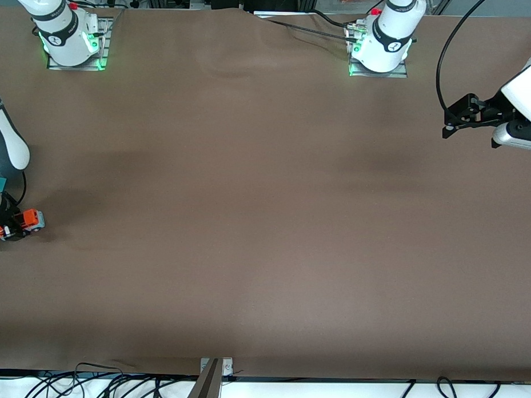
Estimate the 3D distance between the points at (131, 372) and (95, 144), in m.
0.671
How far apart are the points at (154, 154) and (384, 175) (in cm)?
70.5
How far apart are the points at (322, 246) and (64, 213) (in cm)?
75.5
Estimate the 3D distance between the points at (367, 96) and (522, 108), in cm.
76.8
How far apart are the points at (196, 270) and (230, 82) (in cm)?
61.4
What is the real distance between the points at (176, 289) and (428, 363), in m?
0.685
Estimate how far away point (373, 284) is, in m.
1.023
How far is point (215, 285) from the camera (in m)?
1.026
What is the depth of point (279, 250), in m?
1.056
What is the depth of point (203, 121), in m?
1.189
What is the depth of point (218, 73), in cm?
123.1
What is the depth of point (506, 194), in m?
1.115
